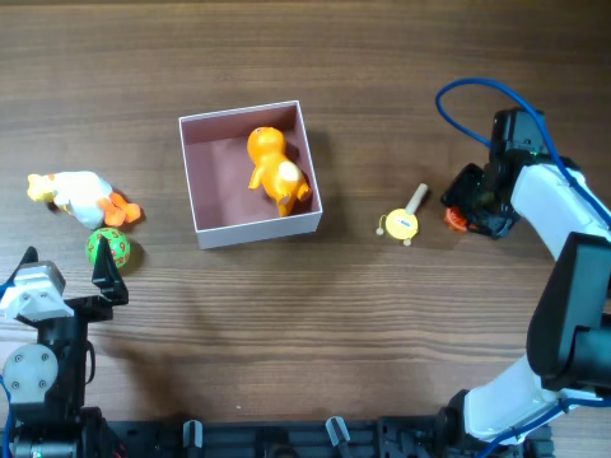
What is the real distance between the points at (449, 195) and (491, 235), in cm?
8.8
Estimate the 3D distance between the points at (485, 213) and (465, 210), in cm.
3.9
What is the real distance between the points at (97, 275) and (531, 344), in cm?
46.8
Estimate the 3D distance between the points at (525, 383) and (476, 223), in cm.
33.3
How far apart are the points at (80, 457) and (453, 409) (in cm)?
44.5
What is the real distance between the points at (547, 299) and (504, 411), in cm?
16.1
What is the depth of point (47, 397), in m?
0.590
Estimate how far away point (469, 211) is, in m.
0.838
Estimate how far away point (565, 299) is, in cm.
47.2
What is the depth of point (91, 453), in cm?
65.4
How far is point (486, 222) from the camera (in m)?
0.834
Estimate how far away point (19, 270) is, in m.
0.723
